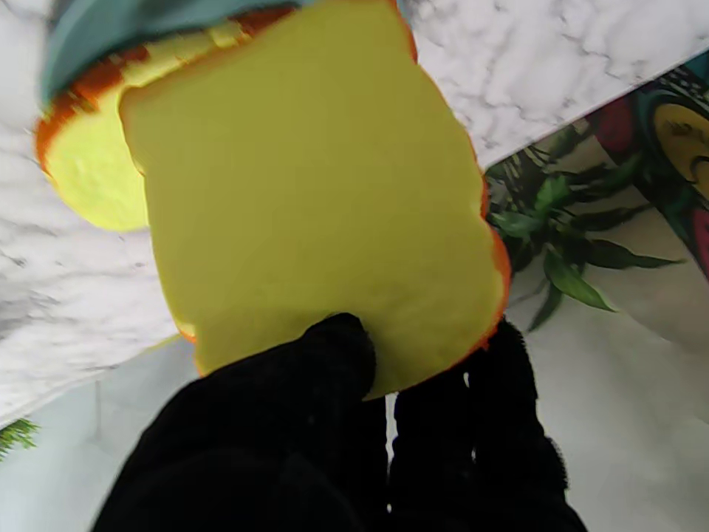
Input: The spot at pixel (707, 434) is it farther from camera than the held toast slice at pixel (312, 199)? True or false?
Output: True.
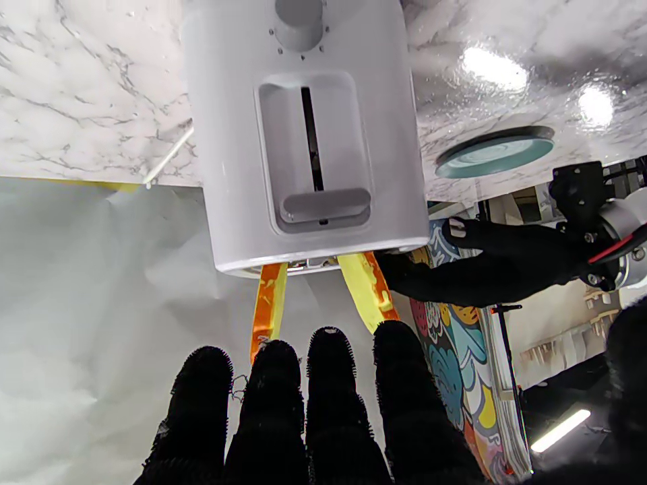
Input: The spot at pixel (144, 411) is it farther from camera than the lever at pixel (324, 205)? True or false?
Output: True.
